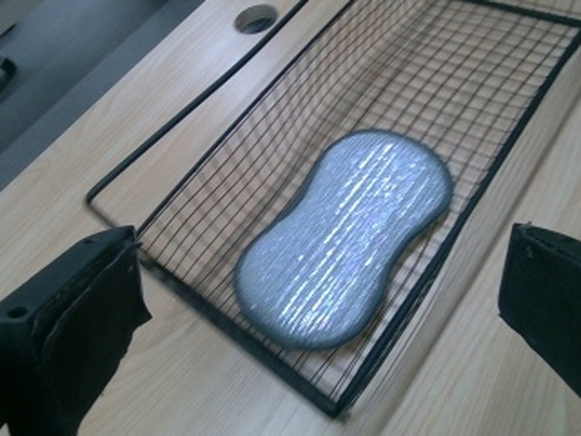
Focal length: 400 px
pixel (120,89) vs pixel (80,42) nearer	Pixel (120,89)
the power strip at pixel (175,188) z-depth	No power strip in this image
